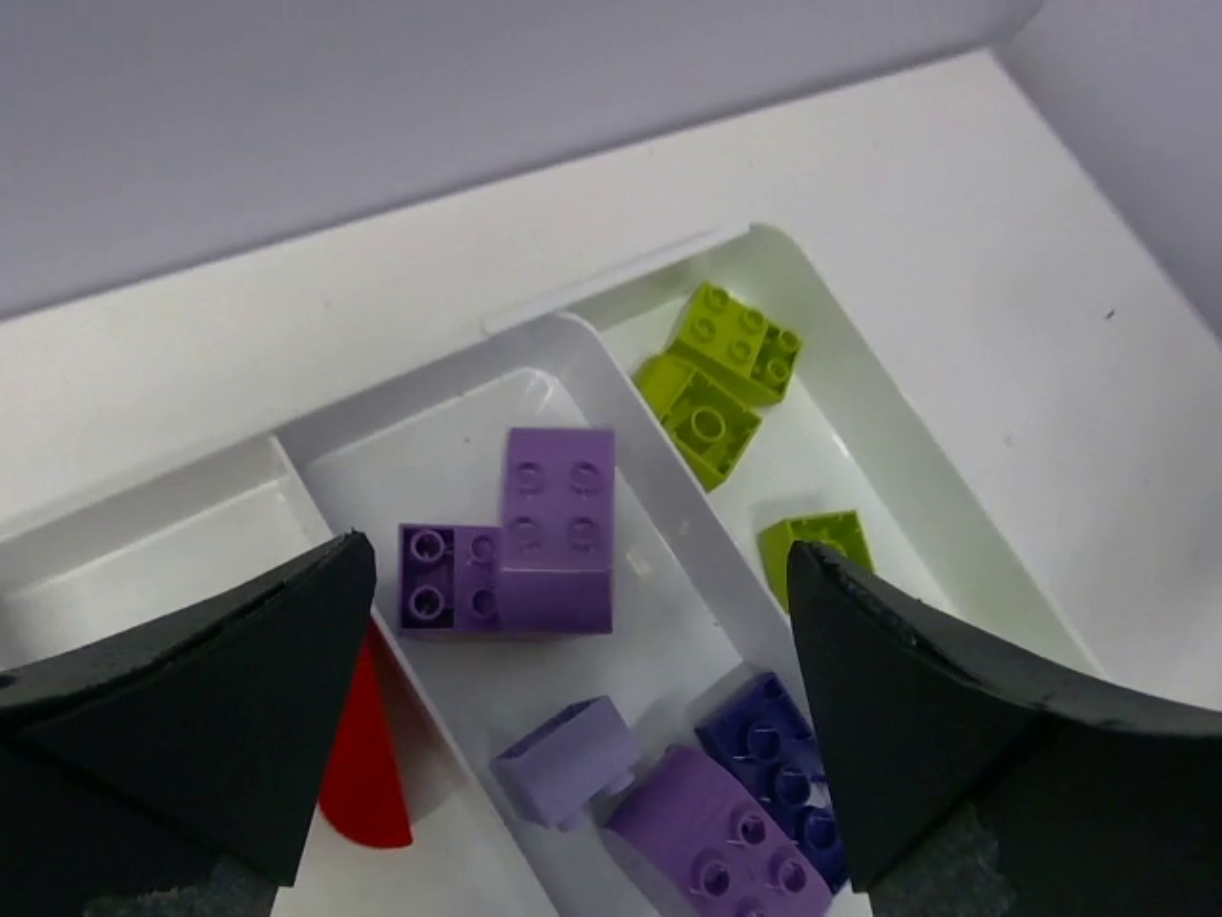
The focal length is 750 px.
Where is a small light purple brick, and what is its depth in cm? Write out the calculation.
Location: (568, 759)
Opposite edges: (512, 807), (627, 728)
Span in the image = sqrt((627 - 512)^2 + (807 - 728)^2) = 140 px
Physical span: about 3.7 cm
Distance from the camera = focal length * physical span / span in the image = 750 * 3.7 / 140 = 19.8 cm
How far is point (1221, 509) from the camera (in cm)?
38.8
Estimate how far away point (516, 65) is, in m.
0.253
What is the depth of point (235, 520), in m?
0.218
